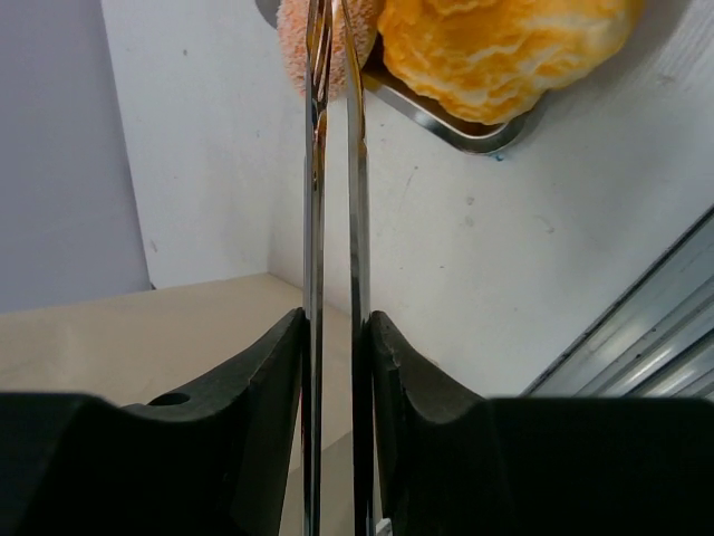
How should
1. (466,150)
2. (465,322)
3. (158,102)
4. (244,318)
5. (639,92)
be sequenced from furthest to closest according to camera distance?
(158,102) > (244,318) > (465,322) > (466,150) > (639,92)

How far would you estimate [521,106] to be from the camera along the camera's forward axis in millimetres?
205

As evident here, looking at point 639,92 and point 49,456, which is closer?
point 49,456

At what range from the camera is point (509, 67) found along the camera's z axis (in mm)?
196

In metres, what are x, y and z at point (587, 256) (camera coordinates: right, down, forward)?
(0.134, -0.011, 0.253)

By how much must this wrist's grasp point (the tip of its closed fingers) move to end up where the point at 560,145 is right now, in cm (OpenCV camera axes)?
(11.8, -8.7, 8.9)

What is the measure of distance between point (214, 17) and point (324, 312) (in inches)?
12.13

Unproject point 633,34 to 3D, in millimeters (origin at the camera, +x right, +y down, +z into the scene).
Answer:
(125, -109, 196)

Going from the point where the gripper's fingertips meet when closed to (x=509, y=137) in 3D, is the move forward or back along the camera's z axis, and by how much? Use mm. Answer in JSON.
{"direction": "forward", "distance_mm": 95}

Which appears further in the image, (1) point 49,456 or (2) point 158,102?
(2) point 158,102

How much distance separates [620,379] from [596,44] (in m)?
0.20

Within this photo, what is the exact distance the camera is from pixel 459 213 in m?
0.31

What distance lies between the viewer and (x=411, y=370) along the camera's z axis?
96 millimetres

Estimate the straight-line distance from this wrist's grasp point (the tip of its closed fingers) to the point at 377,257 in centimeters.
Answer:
24.1

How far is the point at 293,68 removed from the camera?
11.09 inches

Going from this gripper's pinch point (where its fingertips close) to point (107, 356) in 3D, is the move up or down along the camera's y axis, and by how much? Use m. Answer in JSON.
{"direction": "down", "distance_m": 0.048}

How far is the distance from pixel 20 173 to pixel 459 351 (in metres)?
0.70

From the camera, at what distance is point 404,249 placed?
359 millimetres

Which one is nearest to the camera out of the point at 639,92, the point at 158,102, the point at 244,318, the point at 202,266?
the point at 639,92

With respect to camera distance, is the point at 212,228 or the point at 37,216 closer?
the point at 212,228

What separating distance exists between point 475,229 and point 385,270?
0.348 ft

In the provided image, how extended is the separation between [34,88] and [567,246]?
70.9 centimetres

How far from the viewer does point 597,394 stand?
0.938ft

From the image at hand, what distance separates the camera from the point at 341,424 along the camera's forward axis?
0.32m

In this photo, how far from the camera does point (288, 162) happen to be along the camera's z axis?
1.397 ft

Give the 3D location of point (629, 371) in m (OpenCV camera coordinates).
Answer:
(0.166, 0.059, 0.264)

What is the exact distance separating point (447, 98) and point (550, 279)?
0.424 feet
